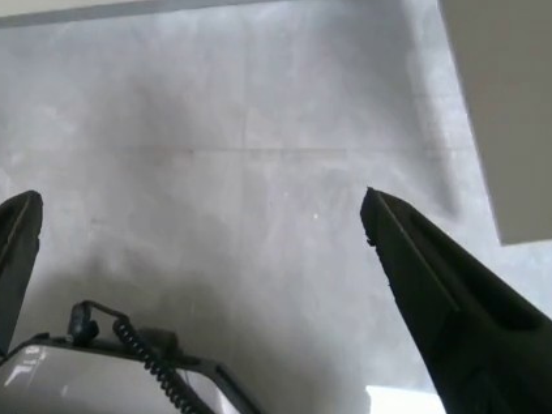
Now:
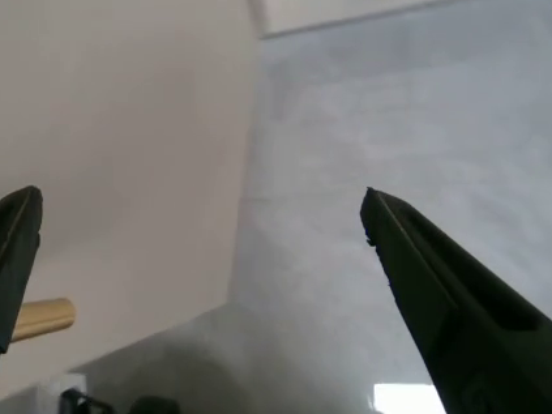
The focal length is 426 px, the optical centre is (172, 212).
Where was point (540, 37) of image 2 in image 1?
out of view
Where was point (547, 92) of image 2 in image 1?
out of view
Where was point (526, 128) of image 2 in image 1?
out of view
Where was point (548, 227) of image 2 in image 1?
out of view
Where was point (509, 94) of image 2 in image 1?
out of view
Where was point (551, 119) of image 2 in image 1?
out of view
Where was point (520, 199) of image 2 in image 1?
out of view
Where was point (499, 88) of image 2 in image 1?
out of view
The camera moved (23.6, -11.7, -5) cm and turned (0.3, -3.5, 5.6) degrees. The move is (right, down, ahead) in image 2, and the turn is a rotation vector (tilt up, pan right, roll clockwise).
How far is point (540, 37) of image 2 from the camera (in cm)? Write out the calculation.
In image 1: out of view, so can't triangulate
Depth: about 61.1 cm
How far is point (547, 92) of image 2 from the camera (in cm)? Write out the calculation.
In image 1: out of view, so can't triangulate
Depth: about 60.7 cm
